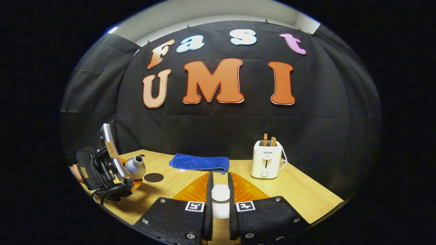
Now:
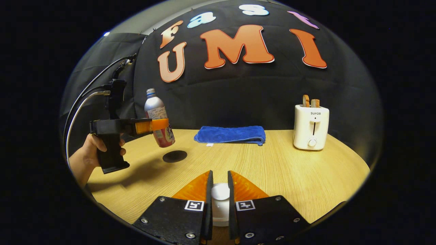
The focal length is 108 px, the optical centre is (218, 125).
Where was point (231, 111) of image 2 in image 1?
[201, 142]
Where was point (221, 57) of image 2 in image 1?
[198, 93]
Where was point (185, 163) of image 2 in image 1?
[162, 184]
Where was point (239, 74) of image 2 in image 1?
[211, 111]
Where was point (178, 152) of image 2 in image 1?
[156, 174]
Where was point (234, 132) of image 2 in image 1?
[203, 161]
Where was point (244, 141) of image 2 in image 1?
[210, 170]
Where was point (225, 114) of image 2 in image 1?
[196, 144]
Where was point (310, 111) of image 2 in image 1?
[263, 150]
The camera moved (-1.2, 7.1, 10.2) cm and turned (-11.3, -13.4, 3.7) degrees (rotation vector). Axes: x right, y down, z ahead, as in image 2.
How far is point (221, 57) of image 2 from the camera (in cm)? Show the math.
In image 1: (198, 93)
Lens distortion: too large to triangulate
Depth ~ 43.6 cm
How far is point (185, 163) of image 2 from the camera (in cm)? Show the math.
In image 1: (162, 184)
Lens distortion: too large to triangulate
Depth ~ 30.8 cm
